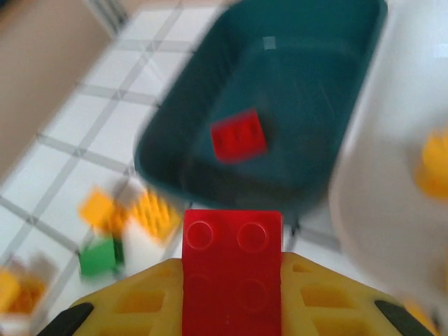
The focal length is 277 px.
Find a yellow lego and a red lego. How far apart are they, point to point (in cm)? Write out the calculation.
Yellow lego: at (434, 165), depth: about 18.3 cm
Red lego: at (232, 268), depth: about 7.0 cm
Gap in the image plane: about 14.1 cm
Depth gap = 18.3 - 7.0 = 11.3 cm
Distance = sqrt(gap in the image plane^2 + depth gap^2) = sqrt(14.1^2 + 11.3^2) = 18.1 cm
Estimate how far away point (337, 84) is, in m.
0.28
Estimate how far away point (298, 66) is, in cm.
30.4
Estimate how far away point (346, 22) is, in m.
0.27
